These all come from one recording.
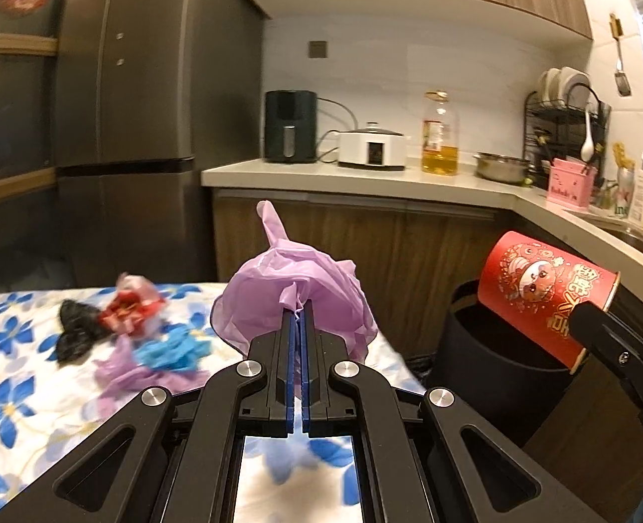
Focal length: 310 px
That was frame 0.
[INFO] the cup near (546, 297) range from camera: 0.128m.
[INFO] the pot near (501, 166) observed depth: 1.041m.
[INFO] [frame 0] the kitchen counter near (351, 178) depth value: 0.839m.
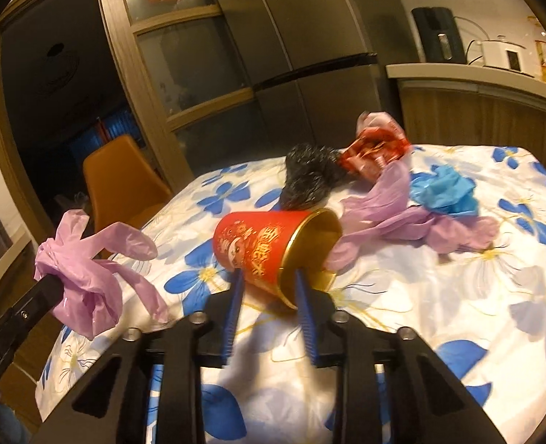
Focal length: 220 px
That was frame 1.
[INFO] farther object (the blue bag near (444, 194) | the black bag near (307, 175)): The black bag.
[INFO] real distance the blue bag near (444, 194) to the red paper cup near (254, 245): 0.151m.
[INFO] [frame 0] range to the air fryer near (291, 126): 1.072m.
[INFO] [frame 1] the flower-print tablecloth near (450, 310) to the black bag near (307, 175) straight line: 0.194m.
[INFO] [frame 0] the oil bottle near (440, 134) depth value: 1.048m.
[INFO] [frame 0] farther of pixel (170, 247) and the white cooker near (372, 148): The white cooker near (372, 148).
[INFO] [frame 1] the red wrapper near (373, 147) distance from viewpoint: 0.223m.
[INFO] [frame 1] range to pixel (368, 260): 0.164m.
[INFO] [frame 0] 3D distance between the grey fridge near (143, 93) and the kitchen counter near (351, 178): 0.688m.
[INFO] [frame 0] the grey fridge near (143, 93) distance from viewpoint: 0.690m.
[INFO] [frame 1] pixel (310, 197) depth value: 0.236m.
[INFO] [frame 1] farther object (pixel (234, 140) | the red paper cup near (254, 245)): Pixel (234, 140).
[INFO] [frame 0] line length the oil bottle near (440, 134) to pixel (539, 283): 1.100m.
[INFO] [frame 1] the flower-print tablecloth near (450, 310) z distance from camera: 0.102m.
